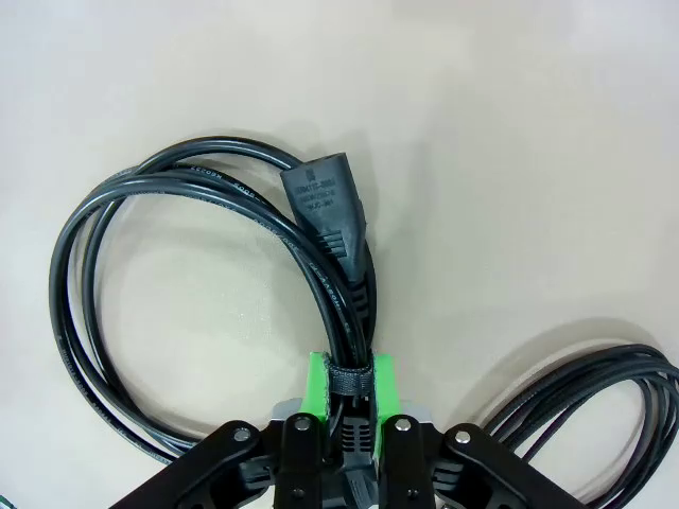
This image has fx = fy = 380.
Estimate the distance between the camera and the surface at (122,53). I'd say 5.2in.
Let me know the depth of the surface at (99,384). Looks like 6.6in.
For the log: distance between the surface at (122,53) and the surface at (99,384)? roughly 6.5in
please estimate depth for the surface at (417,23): It's about 5.0in away.
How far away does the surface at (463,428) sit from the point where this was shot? 3.6in or so.
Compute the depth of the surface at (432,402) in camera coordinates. Estimated at 6.6in.
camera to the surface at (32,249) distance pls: Around 6.3in.
